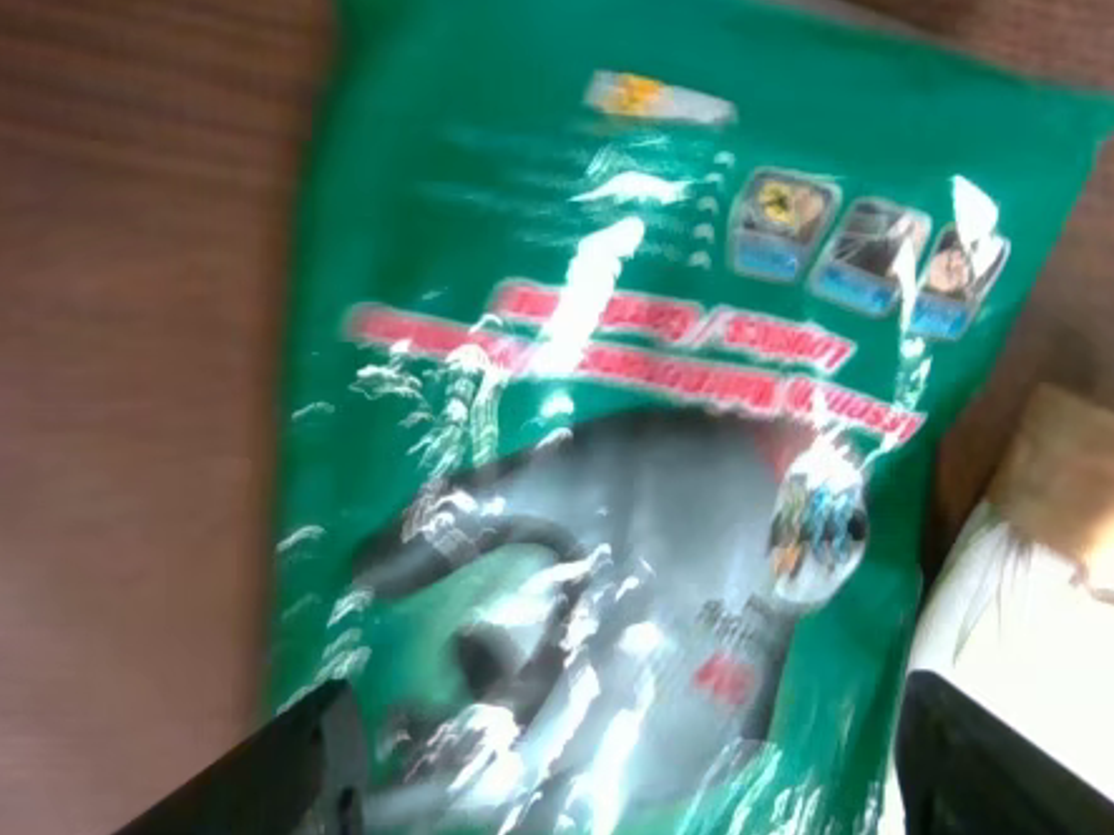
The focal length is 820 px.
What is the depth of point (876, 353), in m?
0.154
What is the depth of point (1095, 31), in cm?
17.1
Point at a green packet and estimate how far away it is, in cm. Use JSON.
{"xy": [680, 204], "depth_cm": 14.1}
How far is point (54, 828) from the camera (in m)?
0.177
